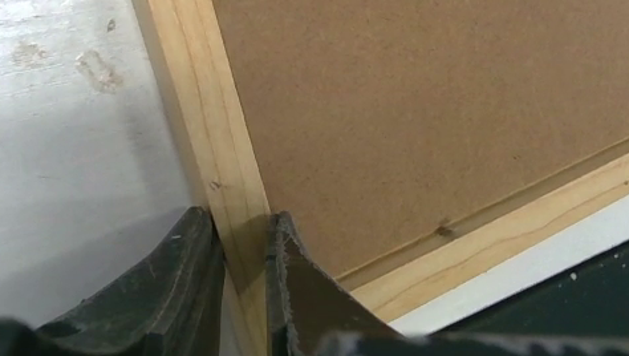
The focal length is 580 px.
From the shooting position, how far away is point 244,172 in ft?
0.480

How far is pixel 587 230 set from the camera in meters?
0.232

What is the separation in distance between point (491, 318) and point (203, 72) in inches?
5.55

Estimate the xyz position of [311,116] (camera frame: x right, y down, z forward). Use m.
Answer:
(-0.001, -0.018, 0.166)

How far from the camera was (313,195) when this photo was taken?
170 mm

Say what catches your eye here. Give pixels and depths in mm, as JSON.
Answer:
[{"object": "brown fibreboard backing", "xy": [498, 29], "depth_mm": 196}]

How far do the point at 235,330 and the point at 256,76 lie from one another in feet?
0.232

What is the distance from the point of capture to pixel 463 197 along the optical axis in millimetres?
200

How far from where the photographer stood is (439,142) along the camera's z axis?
0.191 metres

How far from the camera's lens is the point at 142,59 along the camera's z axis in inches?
5.61

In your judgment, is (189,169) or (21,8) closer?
(21,8)

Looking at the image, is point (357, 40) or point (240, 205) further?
point (357, 40)

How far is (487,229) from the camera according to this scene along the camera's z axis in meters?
0.197

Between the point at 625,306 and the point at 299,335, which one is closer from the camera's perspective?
the point at 299,335

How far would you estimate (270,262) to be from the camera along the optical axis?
111mm

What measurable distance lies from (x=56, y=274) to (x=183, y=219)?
3.9 centimetres

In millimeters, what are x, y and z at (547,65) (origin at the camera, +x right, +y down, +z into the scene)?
(82, -40, 210)
